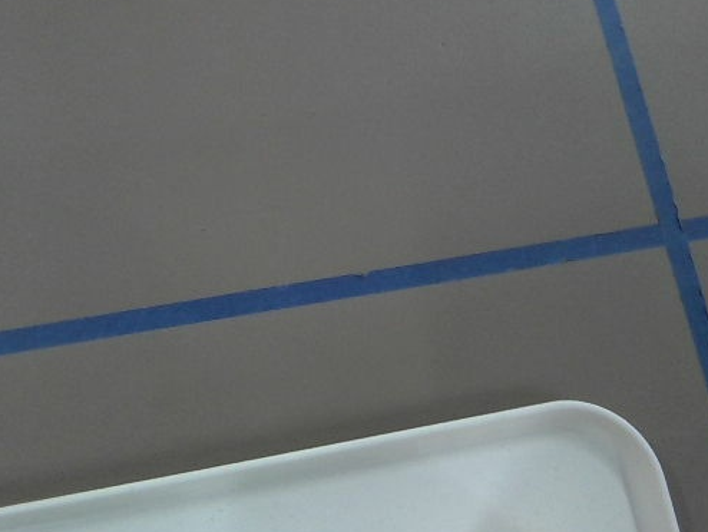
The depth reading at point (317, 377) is 0.264 m.
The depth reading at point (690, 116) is 0.300 m.
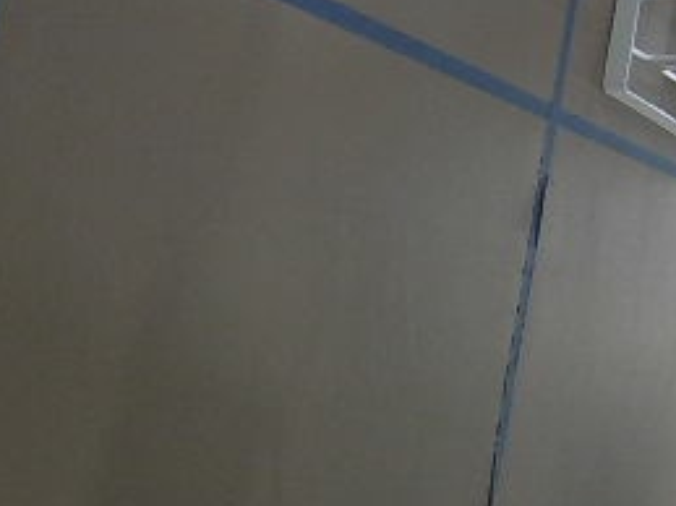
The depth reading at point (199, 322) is 0.488 m.
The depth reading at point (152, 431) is 0.473 m.
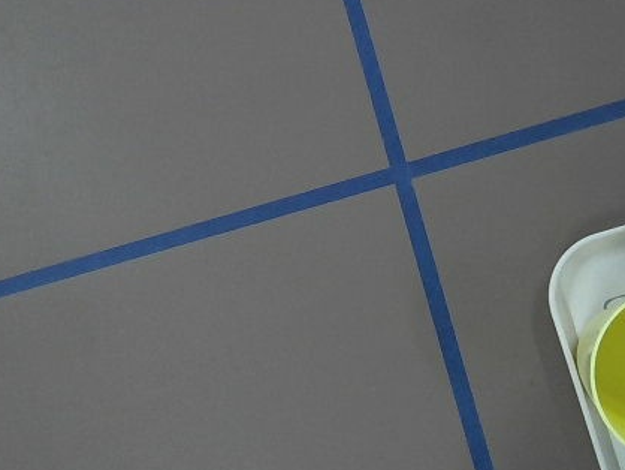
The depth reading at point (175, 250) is 0.417 m.
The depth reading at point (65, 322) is 0.424 m.
